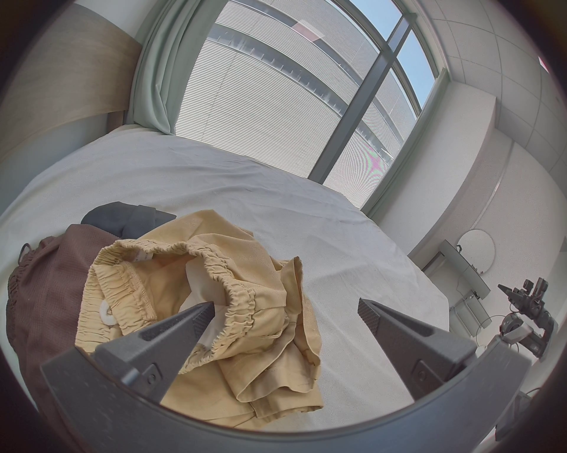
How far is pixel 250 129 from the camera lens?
978 millimetres

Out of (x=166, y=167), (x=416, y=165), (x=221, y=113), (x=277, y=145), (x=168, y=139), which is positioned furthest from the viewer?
(x=416, y=165)

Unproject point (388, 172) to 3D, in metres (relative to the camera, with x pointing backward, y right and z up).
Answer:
(-1.659, 1.346, 0.689)

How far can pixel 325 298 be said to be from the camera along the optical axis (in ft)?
0.958

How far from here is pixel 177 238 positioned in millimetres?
158

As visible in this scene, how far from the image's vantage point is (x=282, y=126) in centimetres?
106.6

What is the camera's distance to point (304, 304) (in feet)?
0.557

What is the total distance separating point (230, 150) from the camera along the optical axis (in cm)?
101.7

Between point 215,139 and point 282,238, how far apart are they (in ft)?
3.088

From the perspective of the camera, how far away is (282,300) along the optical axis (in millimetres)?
137

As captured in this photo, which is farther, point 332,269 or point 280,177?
point 280,177

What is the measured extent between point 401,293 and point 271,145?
1.249 m

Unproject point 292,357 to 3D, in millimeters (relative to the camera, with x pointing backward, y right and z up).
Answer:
(-128, 10, -135)

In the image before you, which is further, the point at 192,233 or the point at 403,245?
the point at 403,245

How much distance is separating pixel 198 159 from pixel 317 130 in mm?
1091

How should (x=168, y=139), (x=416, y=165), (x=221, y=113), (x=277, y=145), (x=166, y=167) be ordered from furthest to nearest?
(x=416, y=165) → (x=277, y=145) → (x=221, y=113) → (x=168, y=139) → (x=166, y=167)

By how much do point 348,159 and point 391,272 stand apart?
1.261 m

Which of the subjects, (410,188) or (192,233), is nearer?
(192,233)

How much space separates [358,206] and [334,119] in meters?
1.198

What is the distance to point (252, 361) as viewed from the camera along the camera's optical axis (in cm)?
11.1

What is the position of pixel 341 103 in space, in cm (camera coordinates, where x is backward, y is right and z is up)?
(-110.5, 53.0, 112.0)

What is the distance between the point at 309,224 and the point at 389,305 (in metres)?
0.372
